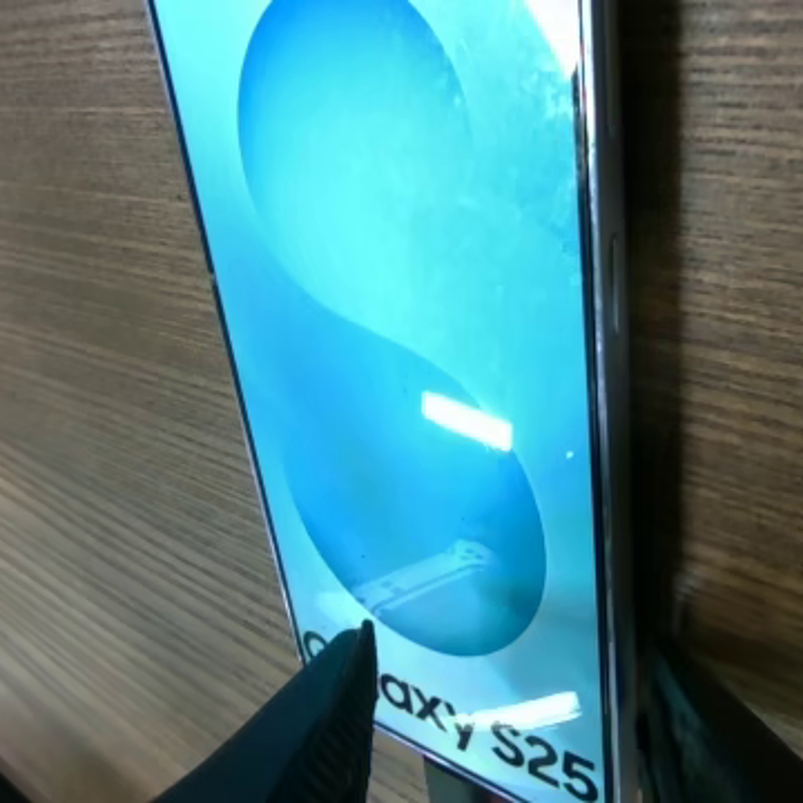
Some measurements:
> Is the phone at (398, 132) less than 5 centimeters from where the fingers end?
no
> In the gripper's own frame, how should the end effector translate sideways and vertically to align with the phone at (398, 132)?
left by 1.3 centimeters and up by 6.4 centimeters
